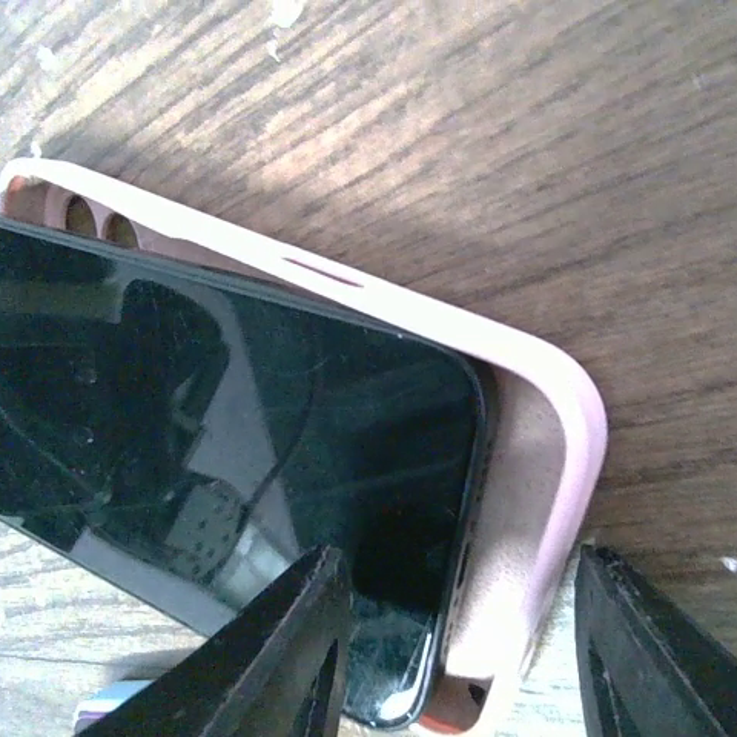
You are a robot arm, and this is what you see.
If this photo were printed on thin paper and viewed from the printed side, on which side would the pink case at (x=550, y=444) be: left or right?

Right

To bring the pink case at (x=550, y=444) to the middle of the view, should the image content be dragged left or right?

Left

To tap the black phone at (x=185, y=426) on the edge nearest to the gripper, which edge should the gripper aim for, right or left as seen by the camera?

Right

